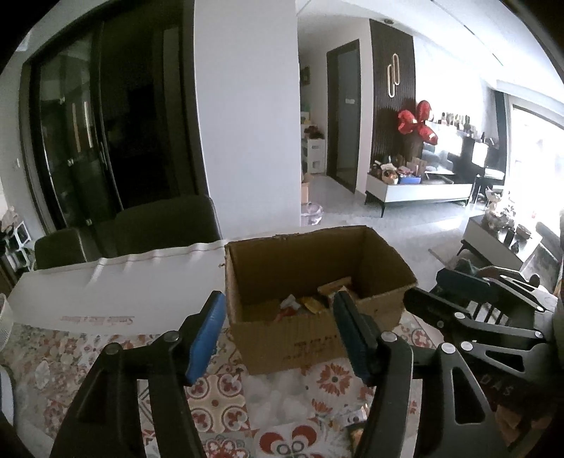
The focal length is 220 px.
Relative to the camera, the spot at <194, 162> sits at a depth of 114 centimetres.
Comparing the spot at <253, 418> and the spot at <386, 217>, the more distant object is the spot at <386, 217>.
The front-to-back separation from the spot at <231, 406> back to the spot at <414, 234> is 166 centimetres.
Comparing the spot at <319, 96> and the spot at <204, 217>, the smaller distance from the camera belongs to the spot at <204, 217>.
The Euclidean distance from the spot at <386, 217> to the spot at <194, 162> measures 198 centimetres.
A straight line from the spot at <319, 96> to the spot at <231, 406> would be 387 centimetres long.
